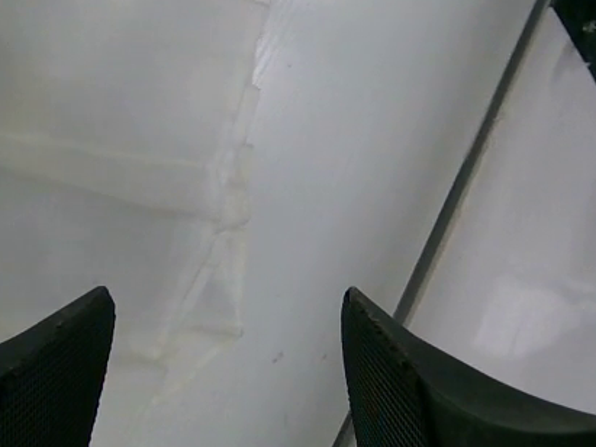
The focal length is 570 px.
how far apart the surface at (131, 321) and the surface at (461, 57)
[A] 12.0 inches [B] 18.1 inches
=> [A]
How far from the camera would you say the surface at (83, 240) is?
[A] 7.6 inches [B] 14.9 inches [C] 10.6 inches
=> [C]
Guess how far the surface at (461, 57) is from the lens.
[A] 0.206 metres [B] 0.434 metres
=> [B]
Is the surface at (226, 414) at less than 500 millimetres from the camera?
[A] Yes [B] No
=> [A]
